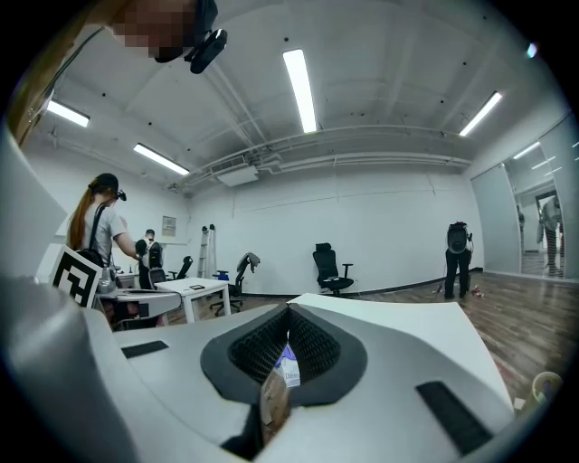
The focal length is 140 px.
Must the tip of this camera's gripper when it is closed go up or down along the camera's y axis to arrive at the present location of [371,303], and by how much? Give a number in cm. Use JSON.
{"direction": "down", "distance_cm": 32.2}

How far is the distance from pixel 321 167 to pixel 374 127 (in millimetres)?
1458

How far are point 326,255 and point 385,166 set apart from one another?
249.9 centimetres

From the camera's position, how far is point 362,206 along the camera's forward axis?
2655 millimetres

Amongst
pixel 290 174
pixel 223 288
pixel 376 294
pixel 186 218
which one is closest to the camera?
pixel 223 288

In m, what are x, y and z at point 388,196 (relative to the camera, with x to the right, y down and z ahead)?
(2.122, -0.861, 2.539)

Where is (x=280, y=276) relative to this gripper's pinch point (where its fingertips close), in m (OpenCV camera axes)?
(-0.202, 0.809, 2.770)

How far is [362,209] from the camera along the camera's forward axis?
8.696 feet

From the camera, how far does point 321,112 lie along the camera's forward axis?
2.141m

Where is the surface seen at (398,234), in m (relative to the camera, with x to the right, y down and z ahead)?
(2.256, -0.035, 2.432)

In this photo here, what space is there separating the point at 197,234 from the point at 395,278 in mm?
5031

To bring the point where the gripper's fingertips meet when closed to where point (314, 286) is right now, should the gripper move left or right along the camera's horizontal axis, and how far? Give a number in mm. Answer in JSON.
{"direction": "right", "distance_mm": 499}

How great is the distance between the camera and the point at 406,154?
6.509ft

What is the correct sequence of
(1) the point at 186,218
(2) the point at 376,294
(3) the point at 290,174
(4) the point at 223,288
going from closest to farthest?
(4) the point at 223,288
(2) the point at 376,294
(3) the point at 290,174
(1) the point at 186,218

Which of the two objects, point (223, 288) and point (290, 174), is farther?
point (290, 174)

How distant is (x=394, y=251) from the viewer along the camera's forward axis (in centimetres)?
242.7

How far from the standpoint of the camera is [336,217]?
2756 millimetres

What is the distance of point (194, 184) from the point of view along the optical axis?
296.5 centimetres

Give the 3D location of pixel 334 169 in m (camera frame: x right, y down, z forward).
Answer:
(0.992, -1.519, 2.852)

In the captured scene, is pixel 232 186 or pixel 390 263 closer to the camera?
pixel 390 263

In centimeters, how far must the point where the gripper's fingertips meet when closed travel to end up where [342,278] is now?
260.7

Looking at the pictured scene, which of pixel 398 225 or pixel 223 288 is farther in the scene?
pixel 398 225

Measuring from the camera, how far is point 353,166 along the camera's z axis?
276.5 cm

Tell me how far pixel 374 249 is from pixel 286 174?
257.4cm

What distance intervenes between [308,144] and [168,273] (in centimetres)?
446.2

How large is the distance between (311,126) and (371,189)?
1856 mm

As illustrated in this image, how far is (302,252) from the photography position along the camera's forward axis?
283.2 cm
